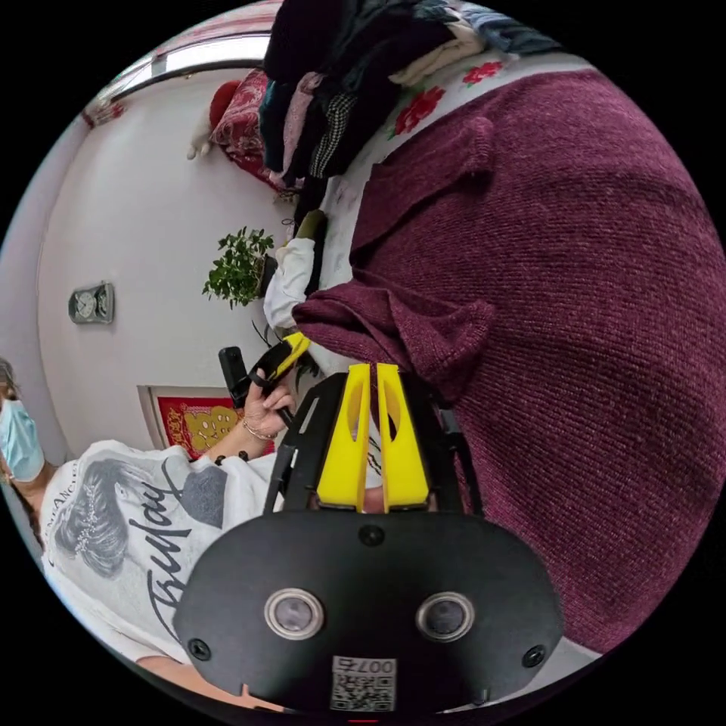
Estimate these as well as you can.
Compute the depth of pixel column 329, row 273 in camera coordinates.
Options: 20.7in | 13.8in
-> 20.7in
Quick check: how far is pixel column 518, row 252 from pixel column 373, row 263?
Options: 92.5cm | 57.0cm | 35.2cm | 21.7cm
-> 21.7cm
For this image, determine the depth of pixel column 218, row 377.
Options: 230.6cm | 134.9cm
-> 134.9cm
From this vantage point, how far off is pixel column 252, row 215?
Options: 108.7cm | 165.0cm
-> 108.7cm
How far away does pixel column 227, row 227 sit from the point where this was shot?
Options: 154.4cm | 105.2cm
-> 105.2cm
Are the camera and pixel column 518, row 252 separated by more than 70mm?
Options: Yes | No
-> Yes
